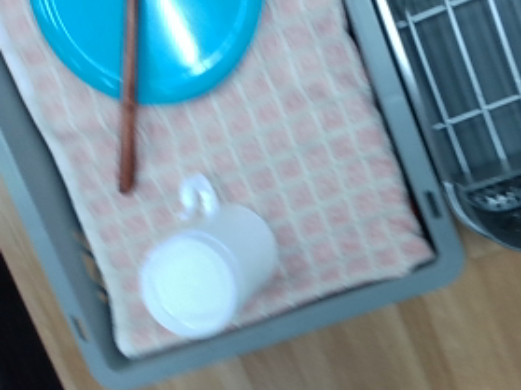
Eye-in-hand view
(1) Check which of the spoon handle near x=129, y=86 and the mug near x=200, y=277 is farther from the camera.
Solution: the spoon handle
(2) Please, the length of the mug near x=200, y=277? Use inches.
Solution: 4.0 inches
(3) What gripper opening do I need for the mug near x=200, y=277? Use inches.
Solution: 2.7 inches
